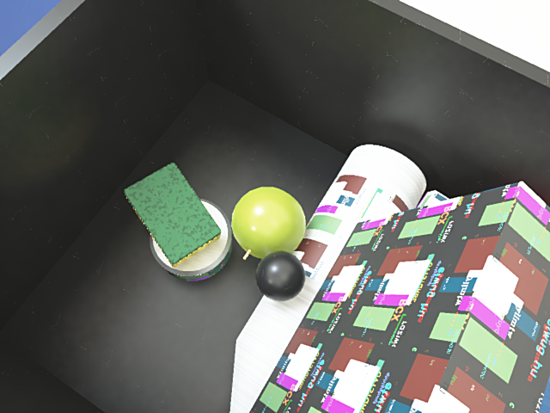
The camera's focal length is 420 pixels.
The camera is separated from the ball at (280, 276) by 338 mm.
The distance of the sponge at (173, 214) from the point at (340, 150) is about 222 mm.
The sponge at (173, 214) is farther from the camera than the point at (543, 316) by 182 mm.
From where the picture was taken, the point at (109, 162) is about 441 mm away.
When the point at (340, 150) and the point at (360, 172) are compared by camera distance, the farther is the point at (340, 150).
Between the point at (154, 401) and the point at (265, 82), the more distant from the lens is the point at (265, 82).
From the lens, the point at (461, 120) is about 365 mm away.
